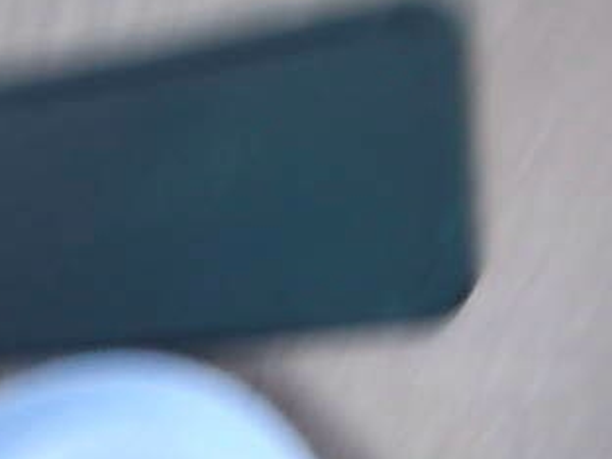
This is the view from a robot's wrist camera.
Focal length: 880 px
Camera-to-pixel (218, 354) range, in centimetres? Roughly 33.5 centimeters.
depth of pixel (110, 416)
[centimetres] Its depth is about 32.5 centimeters.
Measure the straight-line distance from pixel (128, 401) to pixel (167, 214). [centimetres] approx 8.6 centimeters
